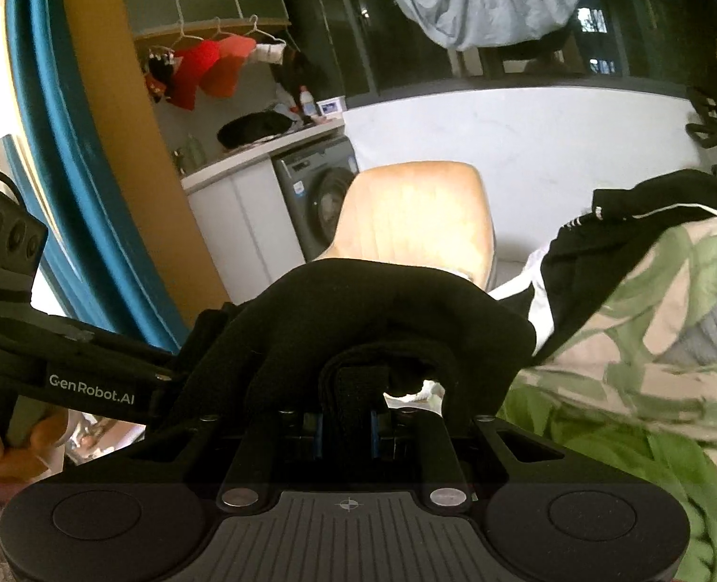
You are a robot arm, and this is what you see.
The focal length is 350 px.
Comparing how far the spot at pixel x=453, y=253 and the spot at pixel x=377, y=153 are from the camera, the farther is the spot at pixel x=377, y=153.
The camera is separated from the spot at pixel x=489, y=89 by 1.34 m.
Looking through the camera, the spot at pixel x=555, y=121 is about 1.26 m away.
Relative to the camera, the spot at pixel x=130, y=319 sits at a depth of 1.08 m.
